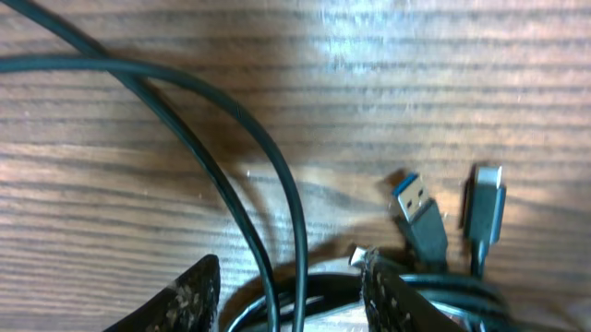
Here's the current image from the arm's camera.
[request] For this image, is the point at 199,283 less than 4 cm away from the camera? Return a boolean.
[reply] false
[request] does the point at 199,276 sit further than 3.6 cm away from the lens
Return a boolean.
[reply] true
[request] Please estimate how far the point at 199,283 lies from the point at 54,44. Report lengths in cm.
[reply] 8.2 cm
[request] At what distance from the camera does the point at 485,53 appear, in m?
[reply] 0.098 m
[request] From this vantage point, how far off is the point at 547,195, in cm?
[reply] 11.9 cm
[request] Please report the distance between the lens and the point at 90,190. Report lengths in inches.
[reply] 4.1 in
